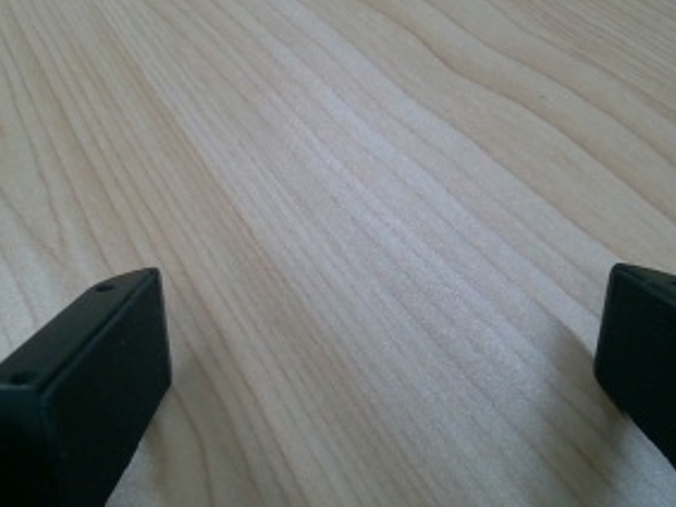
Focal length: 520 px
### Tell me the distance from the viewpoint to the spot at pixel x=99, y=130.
13.0 centimeters

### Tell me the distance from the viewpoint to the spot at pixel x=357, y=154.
12.6 centimeters

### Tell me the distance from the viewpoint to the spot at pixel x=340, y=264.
11.2 centimeters

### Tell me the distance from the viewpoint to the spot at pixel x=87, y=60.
14.2 centimeters

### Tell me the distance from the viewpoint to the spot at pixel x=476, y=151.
12.6 centimeters

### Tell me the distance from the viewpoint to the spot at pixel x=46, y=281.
11.0 centimeters

